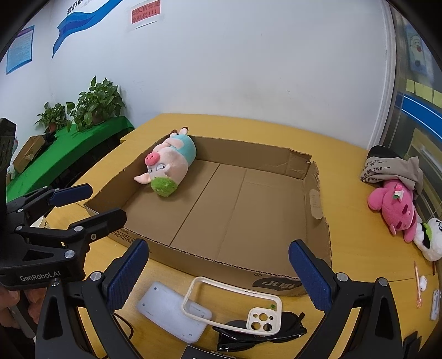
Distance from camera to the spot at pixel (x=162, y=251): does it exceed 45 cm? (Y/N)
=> N.
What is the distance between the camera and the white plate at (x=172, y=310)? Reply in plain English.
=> Roughly 19.5 cm from the viewpoint.
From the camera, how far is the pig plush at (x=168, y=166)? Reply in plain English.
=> Around 35.9 cm.
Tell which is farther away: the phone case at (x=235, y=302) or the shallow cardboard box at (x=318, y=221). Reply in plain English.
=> My answer is the shallow cardboard box.
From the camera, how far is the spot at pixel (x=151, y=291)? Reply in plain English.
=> I'd say 21.6 cm.
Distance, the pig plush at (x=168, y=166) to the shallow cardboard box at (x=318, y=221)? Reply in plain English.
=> Around 32.7 cm, point to point.
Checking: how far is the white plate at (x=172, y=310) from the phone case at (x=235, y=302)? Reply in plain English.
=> Approximately 9.8 cm.
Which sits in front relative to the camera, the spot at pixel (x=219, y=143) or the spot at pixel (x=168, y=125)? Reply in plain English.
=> The spot at pixel (x=219, y=143) is closer.
